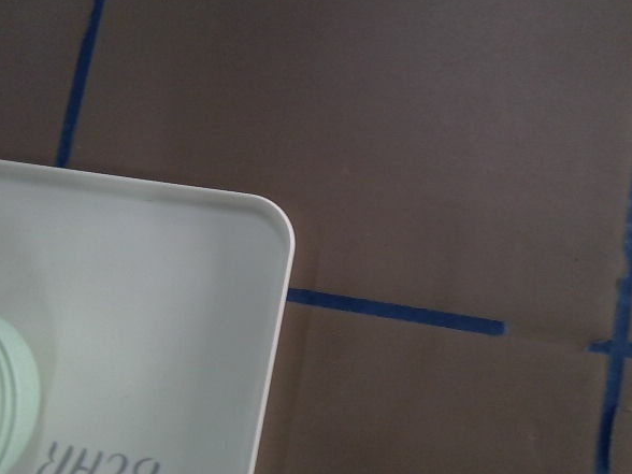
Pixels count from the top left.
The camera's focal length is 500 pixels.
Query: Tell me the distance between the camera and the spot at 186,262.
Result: I'd say 34.4 centimetres.
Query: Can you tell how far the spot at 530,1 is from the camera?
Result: It's 35.0 centimetres away.
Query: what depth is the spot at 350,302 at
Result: Somewhere near 33.4 centimetres.
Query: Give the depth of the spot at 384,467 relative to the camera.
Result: Its depth is about 32.0 centimetres.
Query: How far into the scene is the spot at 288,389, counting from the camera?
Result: It's 33.0 centimetres away.
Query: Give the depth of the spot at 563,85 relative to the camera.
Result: About 34.1 centimetres from the camera.
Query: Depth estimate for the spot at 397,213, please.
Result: It's 33.9 centimetres away.
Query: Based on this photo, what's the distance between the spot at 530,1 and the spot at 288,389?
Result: They're about 31.8 centimetres apart.
